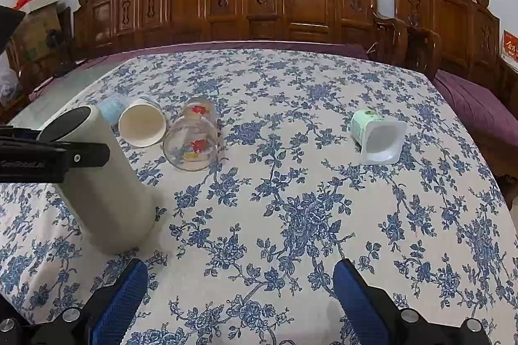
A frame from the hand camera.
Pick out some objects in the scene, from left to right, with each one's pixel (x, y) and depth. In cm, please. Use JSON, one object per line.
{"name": "white paper cup", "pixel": [143, 124], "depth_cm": 35.4}
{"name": "clear glass cup", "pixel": [190, 143], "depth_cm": 30.6}
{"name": "white plastic cup", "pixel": [381, 139], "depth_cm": 27.9}

